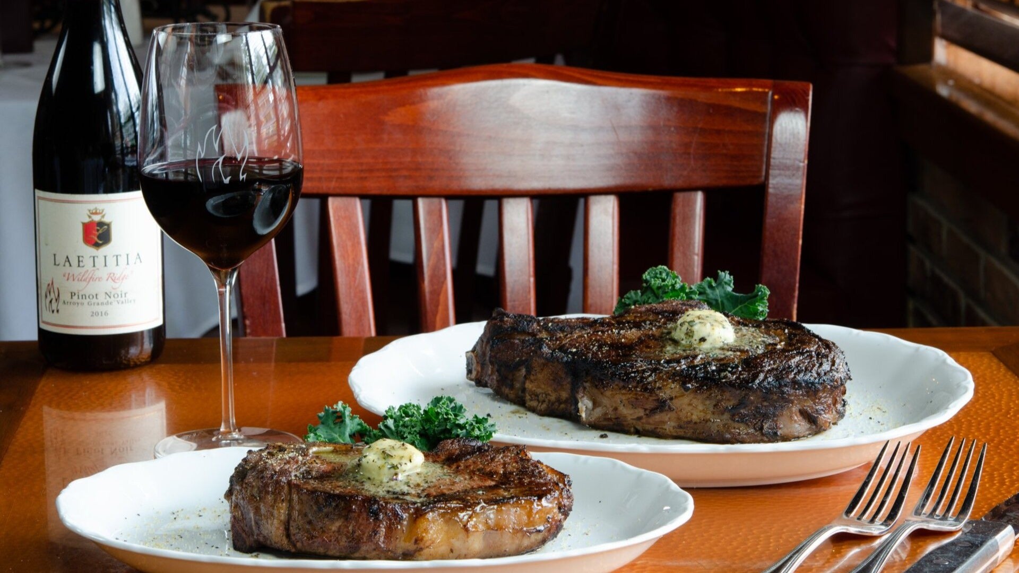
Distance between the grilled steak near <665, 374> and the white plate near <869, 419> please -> Just about 0.127 m.
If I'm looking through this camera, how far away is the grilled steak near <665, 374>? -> It's roughly 0.933 m from the lens.
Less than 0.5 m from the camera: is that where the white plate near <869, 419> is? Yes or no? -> no
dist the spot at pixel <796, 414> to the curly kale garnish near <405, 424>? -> Around 0.208 m, point to point.
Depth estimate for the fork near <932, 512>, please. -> Maybe 0.853 m.
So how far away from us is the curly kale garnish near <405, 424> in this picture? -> The camera is 0.868 m from the curly kale garnish near <405, 424>.
